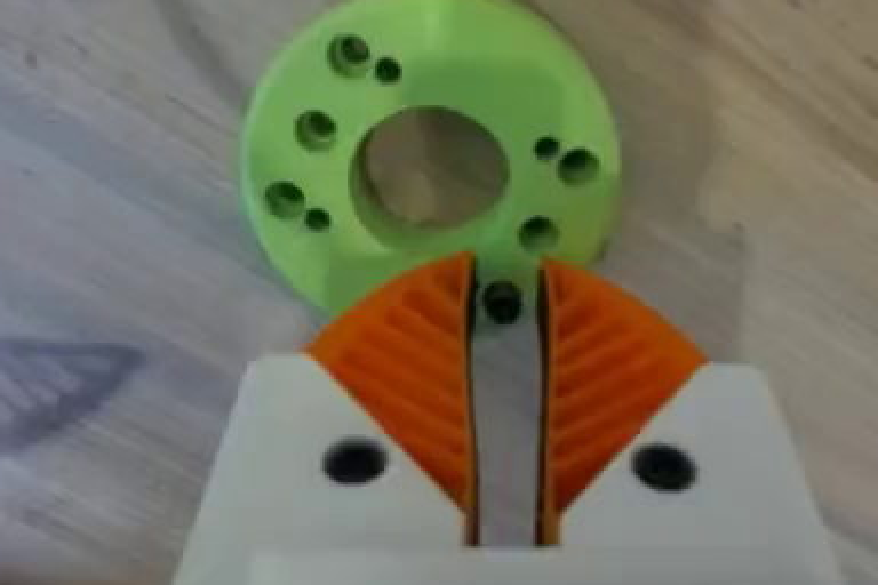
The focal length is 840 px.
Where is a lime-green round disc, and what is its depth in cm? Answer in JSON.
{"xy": [433, 44], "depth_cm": 18.5}
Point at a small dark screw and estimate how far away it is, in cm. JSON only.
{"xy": [504, 295], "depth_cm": 22.0}
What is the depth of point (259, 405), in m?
0.15
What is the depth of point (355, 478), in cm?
13.6
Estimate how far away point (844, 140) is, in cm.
21.8
